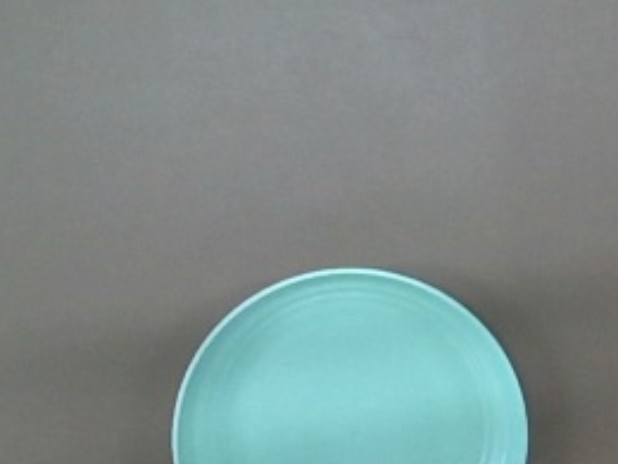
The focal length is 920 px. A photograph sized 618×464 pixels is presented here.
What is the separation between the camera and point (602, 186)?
0.51 metres

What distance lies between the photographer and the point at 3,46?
1.731 ft

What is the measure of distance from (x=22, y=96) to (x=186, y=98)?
0.09 metres

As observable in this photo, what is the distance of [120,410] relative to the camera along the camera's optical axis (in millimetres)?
541

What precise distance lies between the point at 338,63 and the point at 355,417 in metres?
0.20

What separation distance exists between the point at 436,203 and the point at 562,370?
12.3cm

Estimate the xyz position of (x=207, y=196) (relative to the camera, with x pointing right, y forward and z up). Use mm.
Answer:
(-55, 528, 19)

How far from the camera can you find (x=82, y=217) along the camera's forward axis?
53.3cm

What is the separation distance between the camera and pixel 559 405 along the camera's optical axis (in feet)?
1.72

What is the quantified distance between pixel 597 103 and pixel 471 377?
0.17 meters

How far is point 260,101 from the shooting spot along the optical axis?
0.52m

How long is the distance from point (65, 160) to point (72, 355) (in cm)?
11.0

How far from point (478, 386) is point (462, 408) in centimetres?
1.6

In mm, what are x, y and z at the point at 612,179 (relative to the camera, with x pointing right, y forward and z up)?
(173, 513, 30)

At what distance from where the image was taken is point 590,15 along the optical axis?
1.661ft

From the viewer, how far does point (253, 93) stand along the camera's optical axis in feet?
1.71

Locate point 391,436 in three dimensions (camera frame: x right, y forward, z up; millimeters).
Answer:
(48, 529, -119)

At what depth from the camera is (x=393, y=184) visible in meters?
0.52
